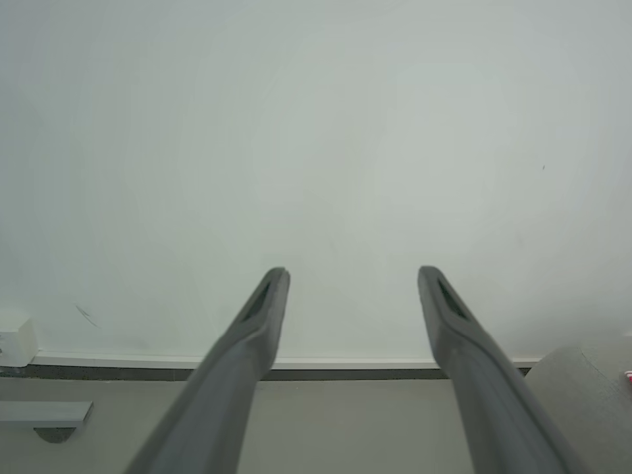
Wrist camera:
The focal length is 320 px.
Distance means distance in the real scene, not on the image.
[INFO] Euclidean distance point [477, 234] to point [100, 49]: 0.738 m.
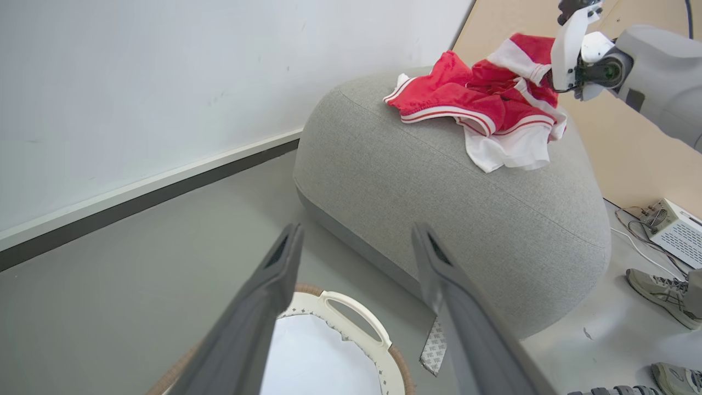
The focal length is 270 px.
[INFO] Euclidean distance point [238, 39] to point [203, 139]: 0.213 m.
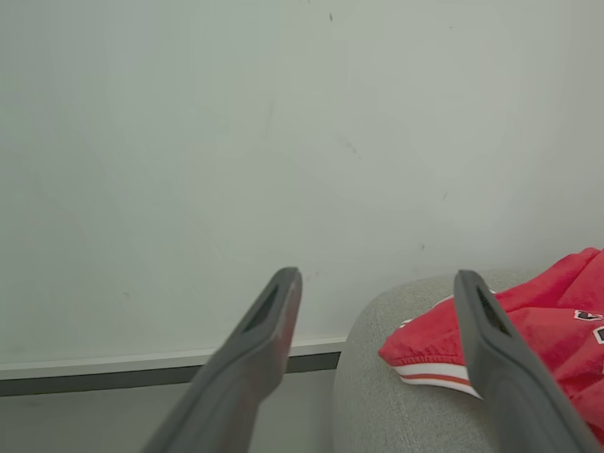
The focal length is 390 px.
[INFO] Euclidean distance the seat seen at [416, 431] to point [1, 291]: 0.675 m.
